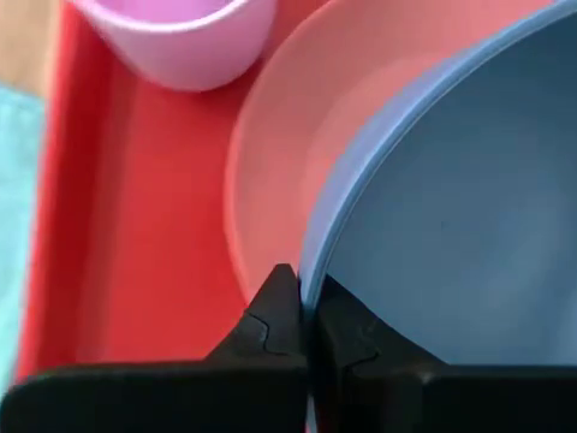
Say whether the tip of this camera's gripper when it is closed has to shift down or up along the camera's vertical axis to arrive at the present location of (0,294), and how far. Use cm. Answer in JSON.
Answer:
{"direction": "down", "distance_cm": 2.3}

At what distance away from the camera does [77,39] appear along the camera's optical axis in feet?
0.63

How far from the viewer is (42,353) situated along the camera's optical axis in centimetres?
19.7

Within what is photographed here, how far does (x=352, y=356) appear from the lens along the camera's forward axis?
6.2 cm

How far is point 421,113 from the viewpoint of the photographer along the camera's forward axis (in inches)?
2.93

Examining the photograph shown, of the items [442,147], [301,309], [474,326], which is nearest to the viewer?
[301,309]

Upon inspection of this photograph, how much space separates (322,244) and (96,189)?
17.6 cm

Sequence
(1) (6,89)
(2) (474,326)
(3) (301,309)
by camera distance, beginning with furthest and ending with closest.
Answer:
(1) (6,89)
(2) (474,326)
(3) (301,309)

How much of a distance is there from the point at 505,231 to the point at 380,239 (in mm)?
47

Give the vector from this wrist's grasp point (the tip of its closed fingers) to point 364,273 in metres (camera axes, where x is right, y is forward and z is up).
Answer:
(0.017, 0.005, 0.003)

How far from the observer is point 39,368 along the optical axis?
19.6cm

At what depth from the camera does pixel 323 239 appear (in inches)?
3.12

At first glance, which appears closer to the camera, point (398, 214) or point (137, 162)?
point (398, 214)

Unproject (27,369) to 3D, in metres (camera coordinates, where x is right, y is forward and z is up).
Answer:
(-0.137, 0.195, -0.080)

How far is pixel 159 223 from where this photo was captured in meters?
0.22

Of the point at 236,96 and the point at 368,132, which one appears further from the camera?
the point at 236,96

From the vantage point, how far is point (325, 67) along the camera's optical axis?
227 millimetres

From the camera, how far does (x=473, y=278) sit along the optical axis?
13.1 centimetres

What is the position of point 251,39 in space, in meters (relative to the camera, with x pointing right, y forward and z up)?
(-0.016, 0.170, 0.078)

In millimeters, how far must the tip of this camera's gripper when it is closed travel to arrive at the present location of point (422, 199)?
43

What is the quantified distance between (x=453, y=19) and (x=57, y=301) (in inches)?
10.73

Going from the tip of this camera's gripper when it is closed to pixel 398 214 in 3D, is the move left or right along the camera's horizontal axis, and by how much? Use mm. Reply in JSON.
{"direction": "right", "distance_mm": 27}

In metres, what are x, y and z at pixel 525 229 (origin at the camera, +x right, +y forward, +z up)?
(0.078, 0.130, -0.004)

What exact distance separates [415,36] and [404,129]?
188 millimetres

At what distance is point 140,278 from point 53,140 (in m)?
0.09

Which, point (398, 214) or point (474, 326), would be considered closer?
point (398, 214)
